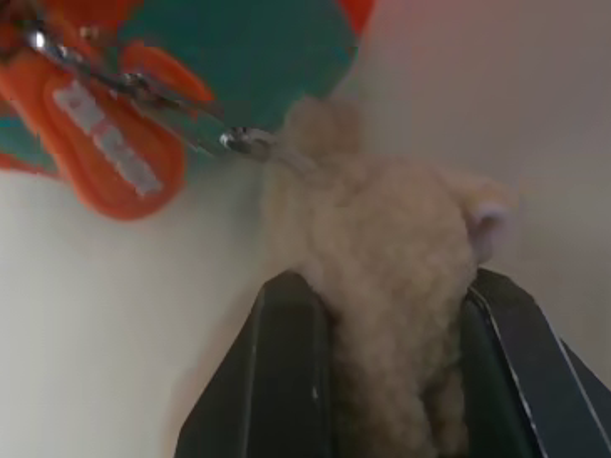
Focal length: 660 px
Distance, the surface at (74, 29) to the surface at (387, 355)?
Answer: Approximately 53 millimetres
depth of the surface at (292, 256)
Answer: Approximately 87 millimetres
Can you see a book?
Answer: No
What is the distance between the camera and the tan plush toy near (397, 318)?
Answer: Approximately 78 millimetres
